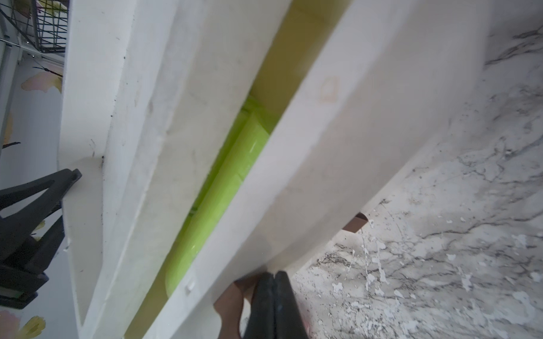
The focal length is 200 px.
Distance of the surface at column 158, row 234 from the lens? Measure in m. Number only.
0.082
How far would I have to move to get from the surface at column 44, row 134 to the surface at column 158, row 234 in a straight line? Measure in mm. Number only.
600
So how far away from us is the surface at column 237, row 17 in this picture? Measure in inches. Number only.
1.7
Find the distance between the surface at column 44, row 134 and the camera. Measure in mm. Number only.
444
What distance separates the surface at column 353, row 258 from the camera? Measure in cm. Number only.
25.9
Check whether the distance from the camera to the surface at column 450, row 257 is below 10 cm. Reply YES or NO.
NO
